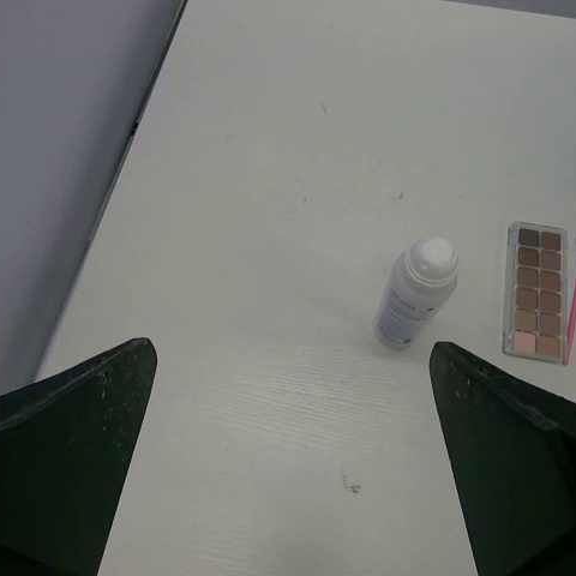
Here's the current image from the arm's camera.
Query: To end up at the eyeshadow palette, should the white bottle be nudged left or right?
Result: right
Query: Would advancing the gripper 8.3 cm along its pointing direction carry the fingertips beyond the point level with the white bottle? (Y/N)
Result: N
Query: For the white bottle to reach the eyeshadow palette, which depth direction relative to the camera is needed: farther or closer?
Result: farther
